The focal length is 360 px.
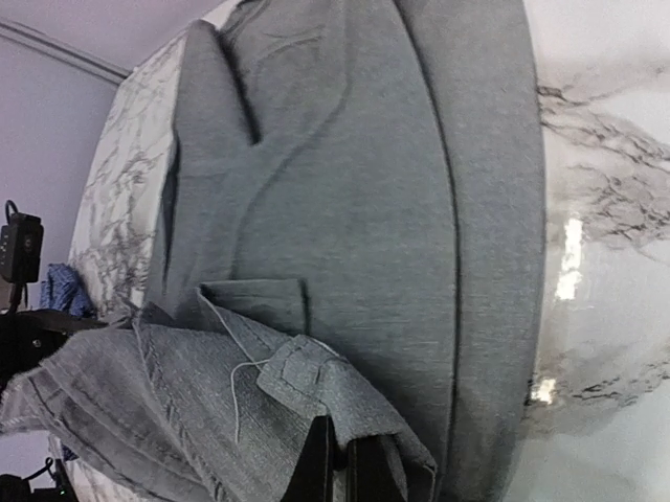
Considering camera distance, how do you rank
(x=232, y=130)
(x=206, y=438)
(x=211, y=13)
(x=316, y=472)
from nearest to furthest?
1. (x=316, y=472)
2. (x=206, y=438)
3. (x=232, y=130)
4. (x=211, y=13)

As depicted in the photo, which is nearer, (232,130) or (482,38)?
(482,38)

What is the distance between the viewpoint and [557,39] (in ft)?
0.358

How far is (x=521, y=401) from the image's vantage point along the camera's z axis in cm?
9.8

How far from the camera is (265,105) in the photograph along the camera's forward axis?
20.7 centimetres

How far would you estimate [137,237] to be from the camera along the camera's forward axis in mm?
310

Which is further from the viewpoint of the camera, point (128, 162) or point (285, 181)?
point (128, 162)

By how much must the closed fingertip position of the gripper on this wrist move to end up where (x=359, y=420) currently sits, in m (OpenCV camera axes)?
(0.007, -0.007, -0.008)

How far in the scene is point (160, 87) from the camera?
377 mm

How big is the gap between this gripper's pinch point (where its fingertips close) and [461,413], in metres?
0.047

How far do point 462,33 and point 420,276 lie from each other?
4.39 inches

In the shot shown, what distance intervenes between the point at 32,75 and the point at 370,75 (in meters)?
0.701

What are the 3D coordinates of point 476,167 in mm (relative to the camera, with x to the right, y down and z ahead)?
(55, -29, 122)

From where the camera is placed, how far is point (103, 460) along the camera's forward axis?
0.126 m

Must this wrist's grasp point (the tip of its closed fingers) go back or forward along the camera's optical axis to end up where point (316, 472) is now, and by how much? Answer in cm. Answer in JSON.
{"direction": "back", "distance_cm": 2.8}

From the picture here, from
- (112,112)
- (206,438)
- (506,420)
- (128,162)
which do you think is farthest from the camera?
(112,112)

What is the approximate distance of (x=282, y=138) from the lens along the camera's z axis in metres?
0.186

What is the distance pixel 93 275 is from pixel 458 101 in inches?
17.55

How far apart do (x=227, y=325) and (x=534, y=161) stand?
143 mm

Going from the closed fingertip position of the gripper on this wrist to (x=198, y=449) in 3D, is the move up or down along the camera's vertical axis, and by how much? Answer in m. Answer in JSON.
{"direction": "down", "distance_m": 0.030}

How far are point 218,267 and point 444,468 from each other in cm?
15.3

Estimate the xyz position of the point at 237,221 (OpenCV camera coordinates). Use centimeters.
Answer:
(-4.9, -1.5, 19.5)

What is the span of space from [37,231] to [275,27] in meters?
0.245

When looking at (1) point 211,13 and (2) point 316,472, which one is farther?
(1) point 211,13

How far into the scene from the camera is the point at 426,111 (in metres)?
0.137

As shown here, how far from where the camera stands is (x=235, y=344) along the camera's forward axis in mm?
149

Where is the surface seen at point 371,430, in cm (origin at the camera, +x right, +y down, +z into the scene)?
(1.1, 4.5, 8.1)
